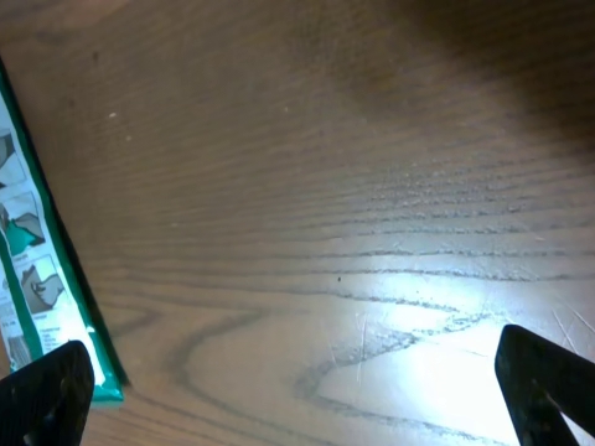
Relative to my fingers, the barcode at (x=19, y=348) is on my left.
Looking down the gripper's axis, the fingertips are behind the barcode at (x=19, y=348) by 18.6 cm.
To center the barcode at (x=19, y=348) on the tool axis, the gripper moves 22.3 cm to the left and 16.5 cm down.
